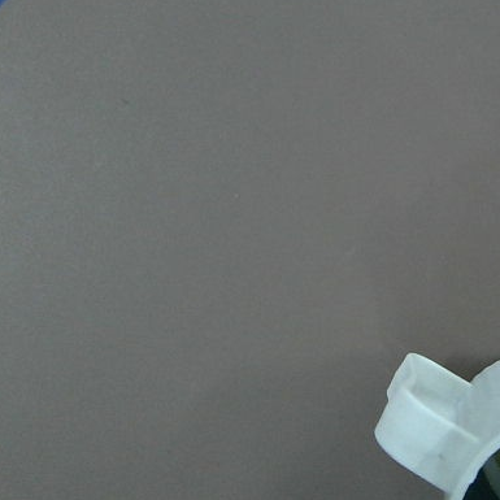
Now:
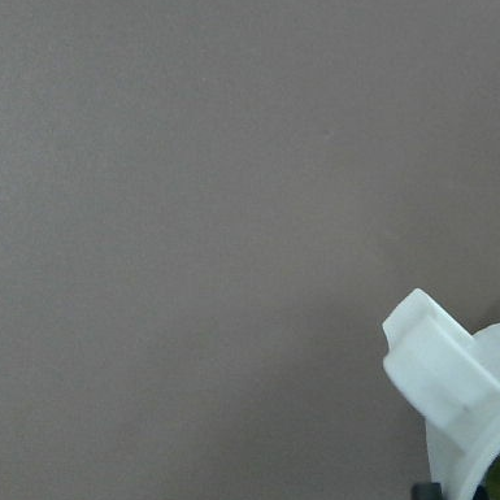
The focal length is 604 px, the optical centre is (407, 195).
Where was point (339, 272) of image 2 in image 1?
[354, 382]
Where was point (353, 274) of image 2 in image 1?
[367, 385]
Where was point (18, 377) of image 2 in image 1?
[41, 475]
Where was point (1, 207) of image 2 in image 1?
[39, 309]
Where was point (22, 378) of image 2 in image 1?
[45, 477]
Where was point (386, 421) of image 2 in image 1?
out of view
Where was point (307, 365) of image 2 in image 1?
[319, 474]
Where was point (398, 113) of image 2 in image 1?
[413, 234]
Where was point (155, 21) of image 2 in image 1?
[194, 142]
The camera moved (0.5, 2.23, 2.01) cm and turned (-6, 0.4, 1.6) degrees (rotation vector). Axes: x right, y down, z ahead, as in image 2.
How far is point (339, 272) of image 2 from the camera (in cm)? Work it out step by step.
Same point in image 1: (354, 382)
Lens distortion: small
Without the rotation = (354, 382) rotated by (6, -0.4, -1.6) degrees = (355, 316)
Parallax in y = 316 − 272 = 44 px
Pixels from centre = 316 − 195 = 121 px
Depth = (focal length × move down − pixels from centre × move ahead) / parallax = (604 × 2.23 − 121 × 2.01) / 44 = (1346.92 − 243.21) / 44 = 1103.71 / 44 = 25.1 cm
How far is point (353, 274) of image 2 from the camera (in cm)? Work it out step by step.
Same point in image 1: (367, 385)
Lens distortion: small
Without the rotation = (367, 385) rotated by (6, -0.4, -1.6) degrees = (368, 319)
Parallax in y = 319 − 274 = 45 px
Pixels from centre = 319 − 195 = 124 px
Depth = (focal length × move down − pixels from centre × move ahead) / parallax = (604 × 2.23 − 124 × 2.01) / 45 = (1346.92 − 249.24) / 45 = 1097.68 / 45 = 24.4 cm
